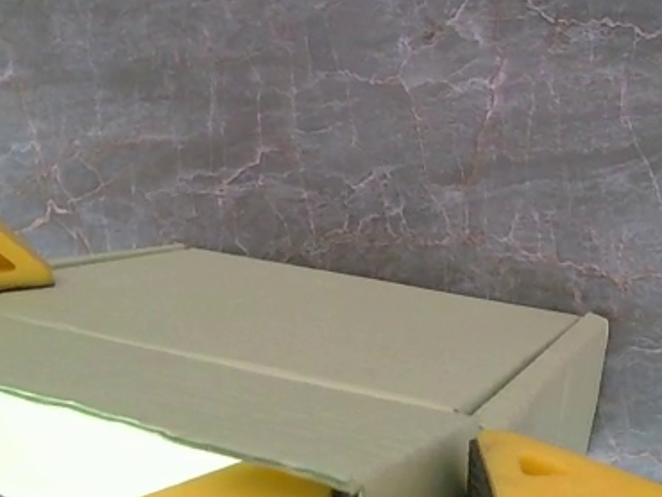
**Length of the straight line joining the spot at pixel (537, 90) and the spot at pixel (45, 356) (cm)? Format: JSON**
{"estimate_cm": 14.9}

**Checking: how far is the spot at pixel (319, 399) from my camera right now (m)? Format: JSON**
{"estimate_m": 0.101}

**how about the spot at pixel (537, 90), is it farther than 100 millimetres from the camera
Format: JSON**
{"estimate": true}

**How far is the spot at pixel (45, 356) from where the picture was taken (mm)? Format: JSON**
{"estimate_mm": 121}

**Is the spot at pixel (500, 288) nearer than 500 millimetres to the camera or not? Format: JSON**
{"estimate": true}

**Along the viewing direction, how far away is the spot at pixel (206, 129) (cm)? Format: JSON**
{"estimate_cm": 26.2}

